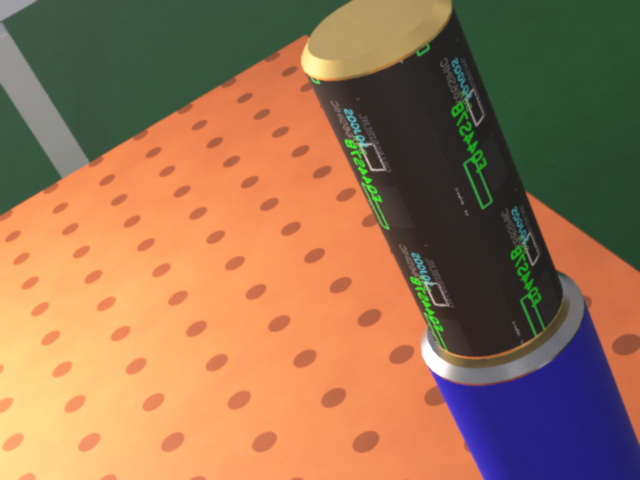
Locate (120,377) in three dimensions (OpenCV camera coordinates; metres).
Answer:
(-0.164, 0.113, 0.978)

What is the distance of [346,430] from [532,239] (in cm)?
41.8

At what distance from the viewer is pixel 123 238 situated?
1.163 meters

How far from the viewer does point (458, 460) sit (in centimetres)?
75.2

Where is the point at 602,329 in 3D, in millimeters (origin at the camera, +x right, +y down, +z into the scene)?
(188, 60, 791)

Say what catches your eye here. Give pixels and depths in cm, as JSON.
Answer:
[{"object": "can", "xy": [436, 171], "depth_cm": 39.0}]

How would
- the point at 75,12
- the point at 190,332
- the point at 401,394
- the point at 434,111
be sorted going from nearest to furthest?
the point at 434,111 → the point at 401,394 → the point at 190,332 → the point at 75,12

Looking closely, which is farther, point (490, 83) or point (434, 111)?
point (490, 83)

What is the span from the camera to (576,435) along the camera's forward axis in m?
0.455

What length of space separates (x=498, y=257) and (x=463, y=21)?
100.04 inches

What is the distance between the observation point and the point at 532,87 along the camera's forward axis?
8.223ft

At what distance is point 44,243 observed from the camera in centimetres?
122.4

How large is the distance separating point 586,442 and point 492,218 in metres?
0.110

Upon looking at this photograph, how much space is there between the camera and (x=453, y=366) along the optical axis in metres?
0.447

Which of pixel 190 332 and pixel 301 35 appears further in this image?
pixel 301 35

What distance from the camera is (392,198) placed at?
401 mm

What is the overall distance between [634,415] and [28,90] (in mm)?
2147

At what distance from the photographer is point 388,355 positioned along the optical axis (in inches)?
33.87
